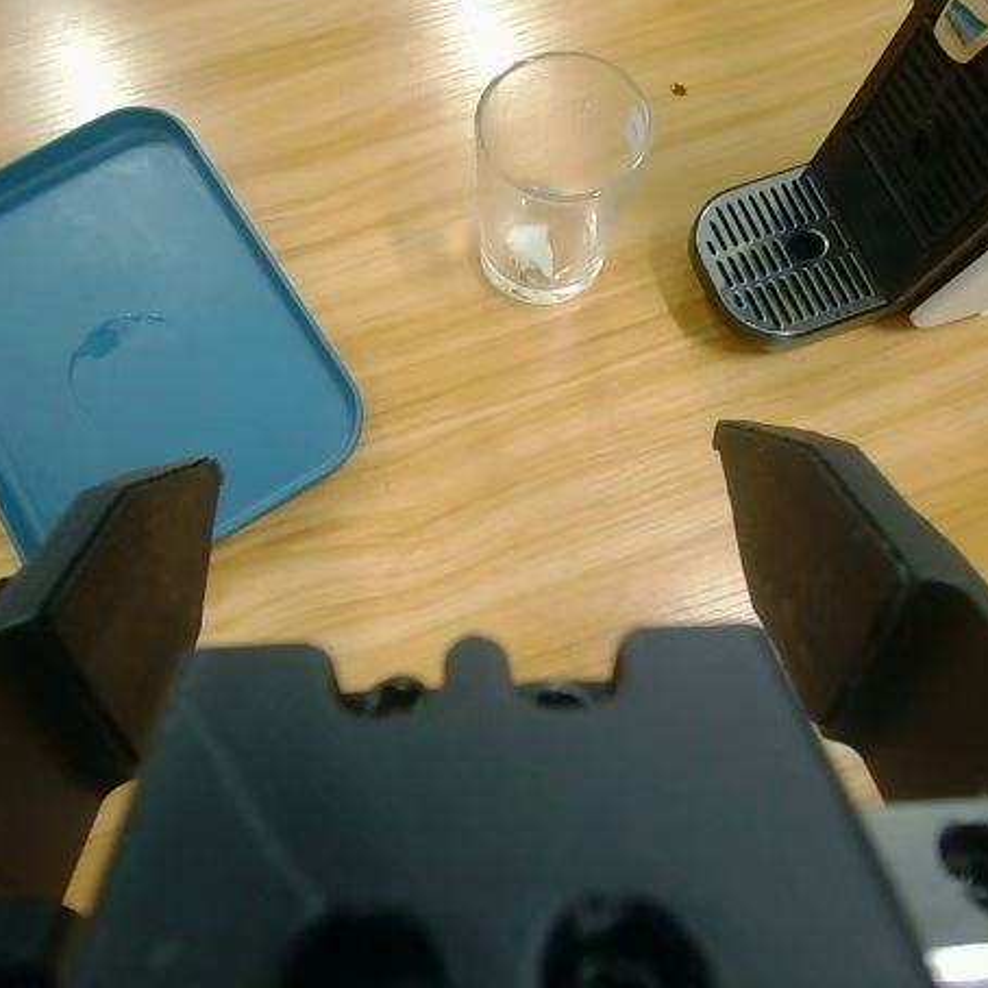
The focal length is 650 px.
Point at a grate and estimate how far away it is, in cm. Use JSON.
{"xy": [784, 270], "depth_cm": 30.9}
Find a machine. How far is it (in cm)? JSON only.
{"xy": [973, 183], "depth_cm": 24.5}
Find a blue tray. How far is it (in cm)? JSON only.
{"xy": [107, 323], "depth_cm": 32.8}
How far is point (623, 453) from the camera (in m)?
0.315
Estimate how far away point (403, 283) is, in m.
0.336
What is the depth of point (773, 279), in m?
0.308
